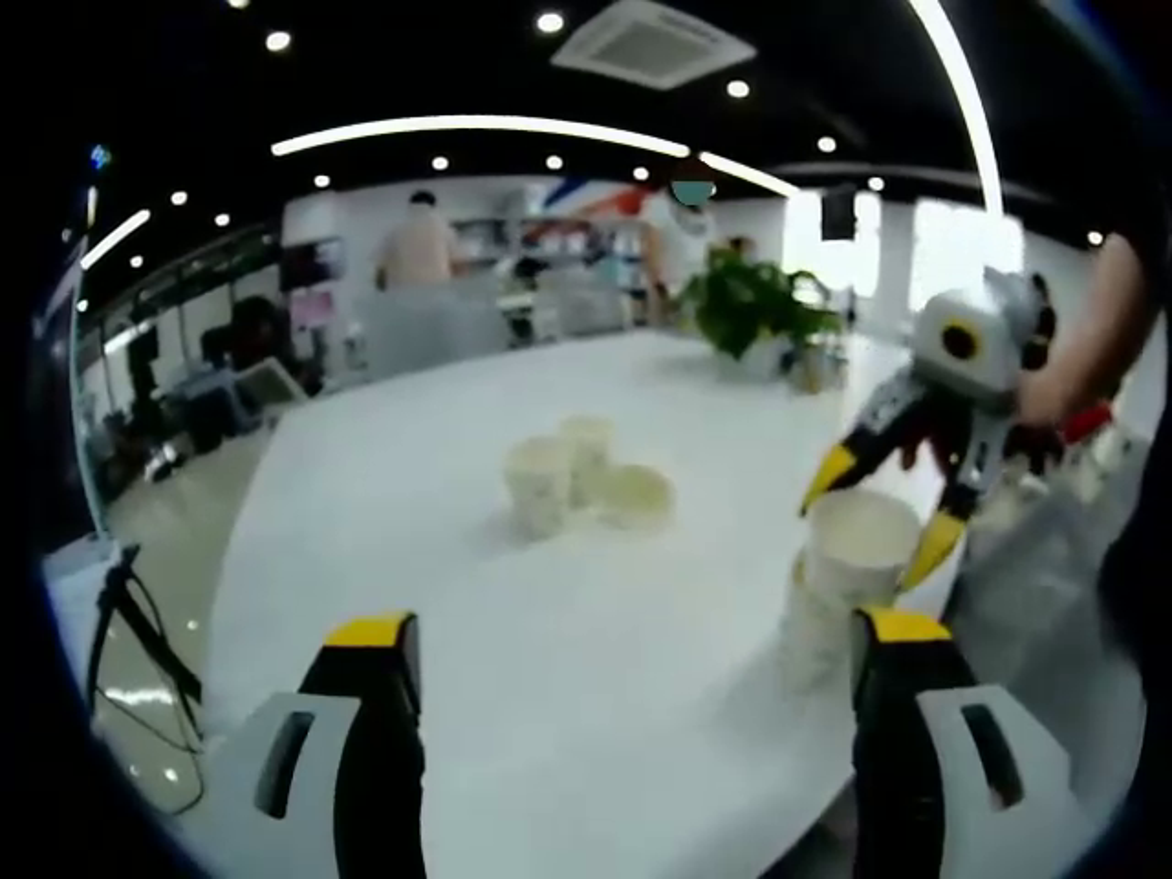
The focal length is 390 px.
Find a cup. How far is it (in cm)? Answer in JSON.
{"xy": [535, 462], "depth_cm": 35.8}
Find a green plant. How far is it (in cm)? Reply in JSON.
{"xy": [742, 301], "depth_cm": 74.0}
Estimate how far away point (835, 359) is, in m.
0.778
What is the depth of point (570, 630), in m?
0.277
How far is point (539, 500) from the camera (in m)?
0.354
